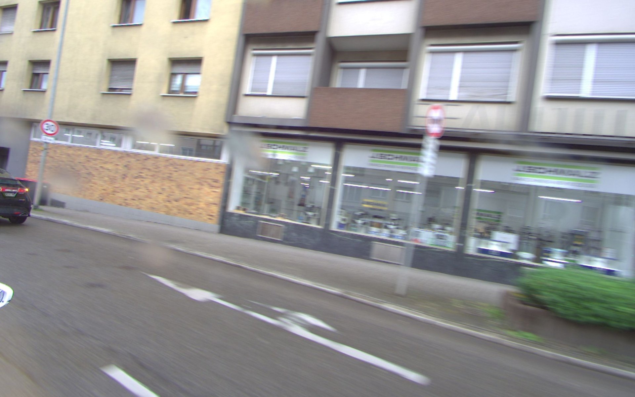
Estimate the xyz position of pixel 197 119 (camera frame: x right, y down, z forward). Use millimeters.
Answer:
(-4379, -3058, 11750)

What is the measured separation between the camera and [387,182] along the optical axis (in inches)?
676

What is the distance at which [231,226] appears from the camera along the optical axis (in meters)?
11.5

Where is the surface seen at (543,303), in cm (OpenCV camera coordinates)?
(343, 142, 499)

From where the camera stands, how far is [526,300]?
17.1 feet

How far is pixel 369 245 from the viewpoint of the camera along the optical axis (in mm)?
9760

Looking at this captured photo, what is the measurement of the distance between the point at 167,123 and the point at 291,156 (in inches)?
201

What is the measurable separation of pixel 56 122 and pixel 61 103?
86cm

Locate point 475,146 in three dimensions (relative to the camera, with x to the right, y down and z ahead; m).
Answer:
(4.14, -1.54, 8.63)

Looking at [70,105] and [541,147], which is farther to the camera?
[70,105]

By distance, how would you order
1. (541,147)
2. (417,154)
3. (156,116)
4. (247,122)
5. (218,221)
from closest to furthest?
(541,147), (417,154), (247,122), (218,221), (156,116)

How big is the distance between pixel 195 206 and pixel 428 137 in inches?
358

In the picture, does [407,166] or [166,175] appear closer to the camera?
[407,166]

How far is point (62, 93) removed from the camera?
1431 centimetres

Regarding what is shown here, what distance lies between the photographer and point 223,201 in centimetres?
1169

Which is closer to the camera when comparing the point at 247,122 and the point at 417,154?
the point at 417,154

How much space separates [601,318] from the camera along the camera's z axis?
13.9ft

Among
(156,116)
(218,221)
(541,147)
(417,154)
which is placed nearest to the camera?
(541,147)

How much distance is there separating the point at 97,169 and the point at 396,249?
12.9 meters

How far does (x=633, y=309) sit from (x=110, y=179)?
16.0m

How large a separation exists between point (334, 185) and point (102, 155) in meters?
10.5

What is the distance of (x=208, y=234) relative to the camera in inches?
453

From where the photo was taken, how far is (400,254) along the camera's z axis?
9533 millimetres
